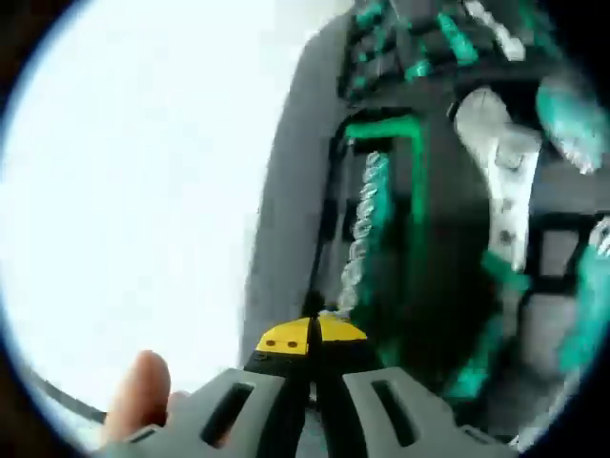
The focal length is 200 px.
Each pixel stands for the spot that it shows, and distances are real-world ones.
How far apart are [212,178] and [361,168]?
0.31m

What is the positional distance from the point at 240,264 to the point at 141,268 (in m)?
0.21

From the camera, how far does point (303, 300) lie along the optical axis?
17.1 centimetres

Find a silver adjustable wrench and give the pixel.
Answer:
(501, 163)

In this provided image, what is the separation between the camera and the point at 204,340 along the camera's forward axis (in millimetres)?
353

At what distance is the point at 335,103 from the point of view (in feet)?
0.65

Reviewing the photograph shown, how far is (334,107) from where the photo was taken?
20.2 cm

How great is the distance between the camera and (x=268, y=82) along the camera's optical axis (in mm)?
380

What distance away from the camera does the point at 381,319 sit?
0.11 meters

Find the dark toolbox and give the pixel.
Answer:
[305,144]

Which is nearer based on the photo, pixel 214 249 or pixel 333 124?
pixel 333 124

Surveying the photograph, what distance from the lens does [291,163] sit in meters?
0.29

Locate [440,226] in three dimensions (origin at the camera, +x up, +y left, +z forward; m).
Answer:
(0.001, -0.068, 0.087)

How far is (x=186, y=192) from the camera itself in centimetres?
32.1

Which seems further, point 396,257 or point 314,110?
point 314,110

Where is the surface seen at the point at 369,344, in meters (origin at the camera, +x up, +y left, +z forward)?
(-0.051, -0.027, 0.075)

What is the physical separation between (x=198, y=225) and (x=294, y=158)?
0.22 meters

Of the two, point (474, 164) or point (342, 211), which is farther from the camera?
point (342, 211)

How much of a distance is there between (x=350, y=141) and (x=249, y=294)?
33.2 cm
